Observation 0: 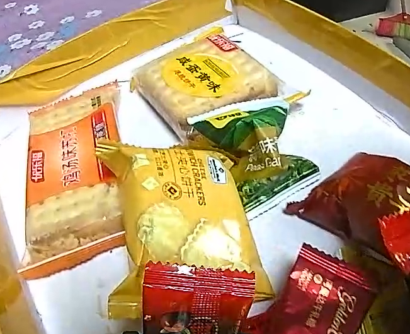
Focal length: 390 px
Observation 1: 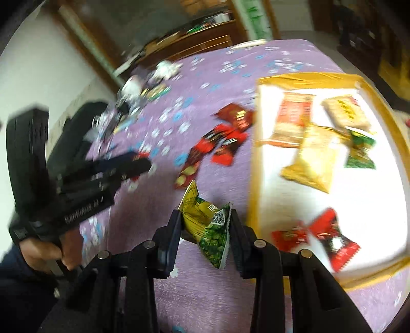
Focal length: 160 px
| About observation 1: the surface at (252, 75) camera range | 33.6 centimeters |
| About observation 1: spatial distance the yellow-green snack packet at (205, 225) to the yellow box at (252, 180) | 7.4 centimeters |
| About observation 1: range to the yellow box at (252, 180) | 15.7 centimeters |
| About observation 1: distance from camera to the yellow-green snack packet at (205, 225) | 11.2 centimeters |
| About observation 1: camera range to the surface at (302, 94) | 20.9 centimeters |
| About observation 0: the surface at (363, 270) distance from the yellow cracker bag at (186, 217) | 7.4 centimeters |
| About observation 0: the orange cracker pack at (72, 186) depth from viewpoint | 18.9 centimeters |
